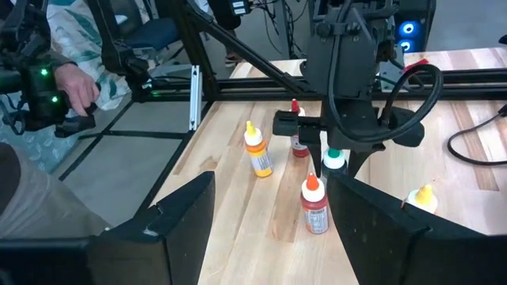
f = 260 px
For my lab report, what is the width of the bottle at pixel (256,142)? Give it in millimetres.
31
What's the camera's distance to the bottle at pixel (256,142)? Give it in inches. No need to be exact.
16
